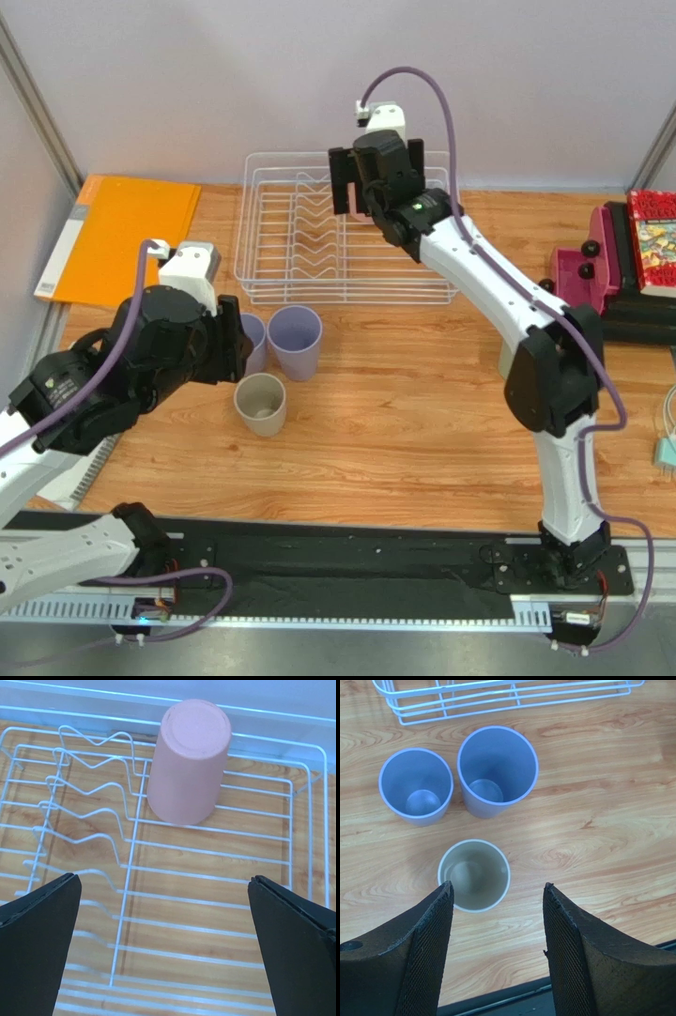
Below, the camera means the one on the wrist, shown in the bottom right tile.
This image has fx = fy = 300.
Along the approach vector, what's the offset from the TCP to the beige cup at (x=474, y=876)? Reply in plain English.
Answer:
For the fingertips to be even with the beige cup at (x=474, y=876), the arm must advance 6.5 inches.
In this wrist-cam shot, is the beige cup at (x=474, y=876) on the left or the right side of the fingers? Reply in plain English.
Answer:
Relative to my fingers, the beige cup at (x=474, y=876) is on my left.
